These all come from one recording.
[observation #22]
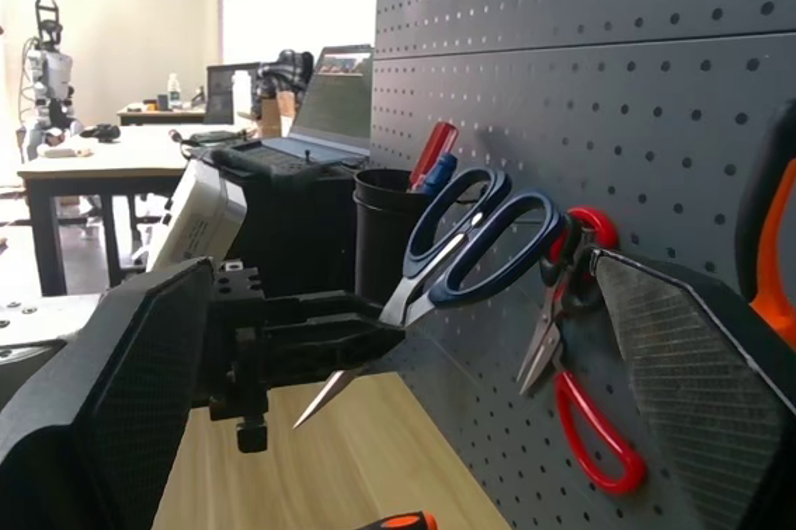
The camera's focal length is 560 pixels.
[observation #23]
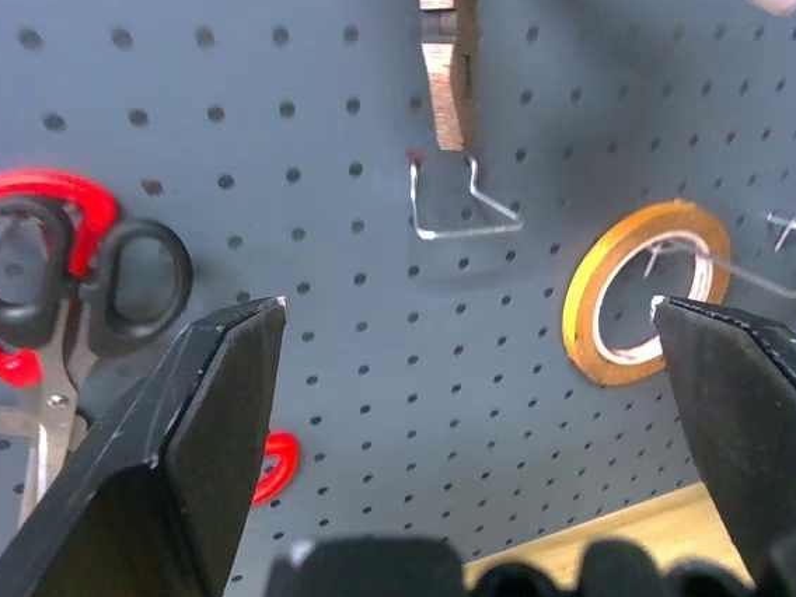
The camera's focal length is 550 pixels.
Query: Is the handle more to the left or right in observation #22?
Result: Right
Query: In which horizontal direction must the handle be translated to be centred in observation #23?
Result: Right
